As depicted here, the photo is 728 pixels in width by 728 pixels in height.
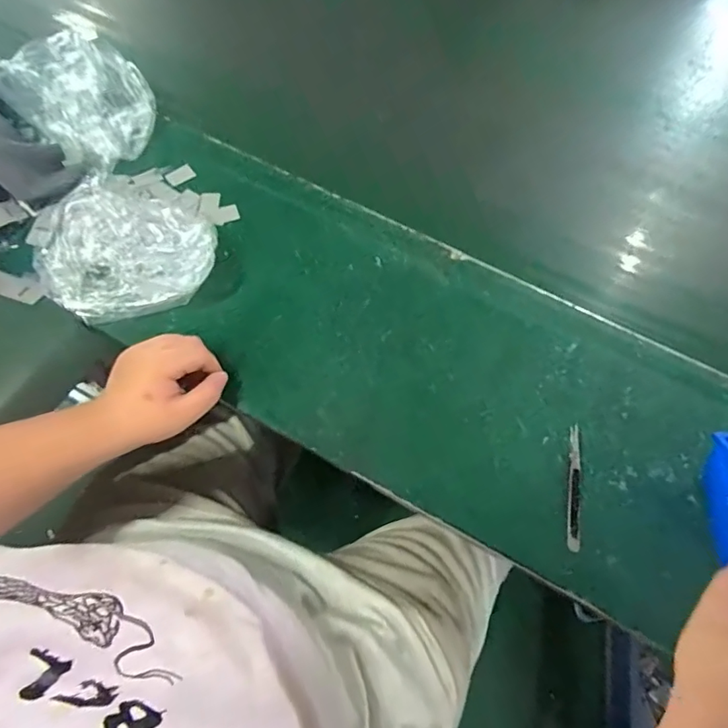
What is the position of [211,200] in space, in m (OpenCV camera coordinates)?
(-0.185, -0.199, 0.604)

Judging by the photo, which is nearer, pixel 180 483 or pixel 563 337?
pixel 563 337

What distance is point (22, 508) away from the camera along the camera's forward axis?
1.410 feet

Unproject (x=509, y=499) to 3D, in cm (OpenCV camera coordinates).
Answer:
(13.7, 12.8, 47.0)

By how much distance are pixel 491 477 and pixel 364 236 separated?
0.310 m

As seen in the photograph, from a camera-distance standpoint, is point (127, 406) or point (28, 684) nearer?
point (28, 684)

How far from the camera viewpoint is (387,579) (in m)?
0.583

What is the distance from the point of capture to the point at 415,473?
481 mm

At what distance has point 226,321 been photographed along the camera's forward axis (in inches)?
21.06

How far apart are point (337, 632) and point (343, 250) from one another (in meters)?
0.407

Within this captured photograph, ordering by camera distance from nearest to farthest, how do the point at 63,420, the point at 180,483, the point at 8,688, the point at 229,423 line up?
1. the point at 8,688
2. the point at 63,420
3. the point at 180,483
4. the point at 229,423

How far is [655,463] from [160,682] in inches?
18.00

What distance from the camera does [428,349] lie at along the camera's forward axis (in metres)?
0.532

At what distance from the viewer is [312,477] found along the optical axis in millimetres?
833

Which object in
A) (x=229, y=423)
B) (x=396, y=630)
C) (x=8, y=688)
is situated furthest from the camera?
(x=229, y=423)

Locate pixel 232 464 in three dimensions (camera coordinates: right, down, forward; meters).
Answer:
(-0.183, 0.140, 0.693)

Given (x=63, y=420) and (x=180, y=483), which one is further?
(x=180, y=483)

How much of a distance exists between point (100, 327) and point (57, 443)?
0.144 meters

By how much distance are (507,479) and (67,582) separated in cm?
36.7

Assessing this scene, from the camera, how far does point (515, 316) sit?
0.554 metres

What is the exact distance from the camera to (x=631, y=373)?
525 millimetres

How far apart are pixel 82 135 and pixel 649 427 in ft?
2.405

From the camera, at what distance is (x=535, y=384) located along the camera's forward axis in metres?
0.521
